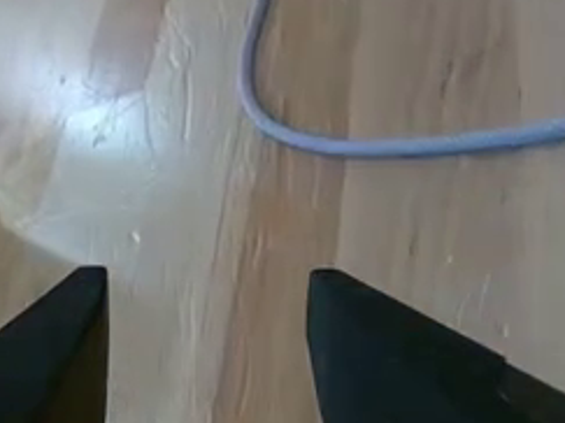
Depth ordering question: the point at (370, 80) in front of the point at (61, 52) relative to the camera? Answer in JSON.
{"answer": true}

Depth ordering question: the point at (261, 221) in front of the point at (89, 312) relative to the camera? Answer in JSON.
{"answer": false}

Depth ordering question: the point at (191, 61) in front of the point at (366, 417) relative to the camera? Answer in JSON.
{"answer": false}

